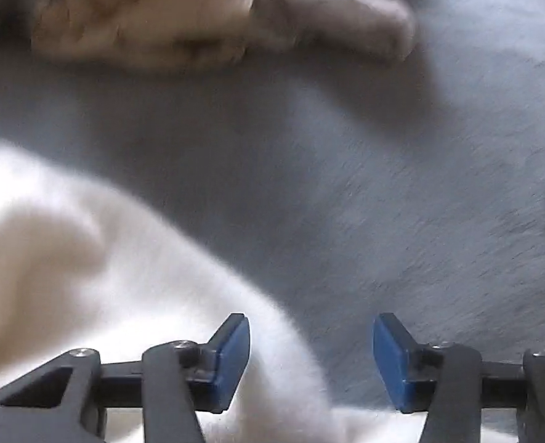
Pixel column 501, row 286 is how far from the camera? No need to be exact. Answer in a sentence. Pixel column 501, row 286 sits 0.24 m from the camera.
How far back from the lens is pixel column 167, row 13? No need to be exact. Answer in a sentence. Looking through the camera, pixel column 167, row 13 is about 0.34 m away.
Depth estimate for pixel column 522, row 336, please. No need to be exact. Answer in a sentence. Pixel column 522, row 336 is at a depth of 0.21 m.
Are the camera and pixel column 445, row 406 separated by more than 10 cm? No
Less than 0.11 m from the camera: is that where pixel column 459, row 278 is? No
